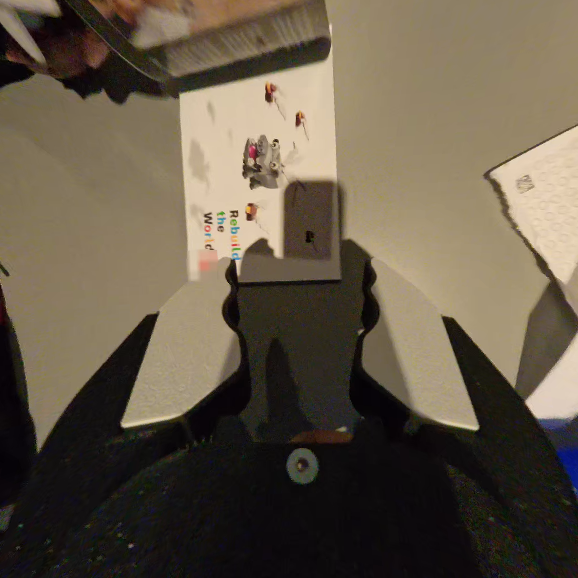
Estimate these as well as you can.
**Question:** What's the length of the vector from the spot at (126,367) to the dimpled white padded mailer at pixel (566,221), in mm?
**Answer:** Around 267 millimetres

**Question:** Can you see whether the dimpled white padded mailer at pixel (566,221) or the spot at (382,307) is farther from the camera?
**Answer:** The dimpled white padded mailer at pixel (566,221)

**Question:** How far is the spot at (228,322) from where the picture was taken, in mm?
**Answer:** Around 93 millimetres

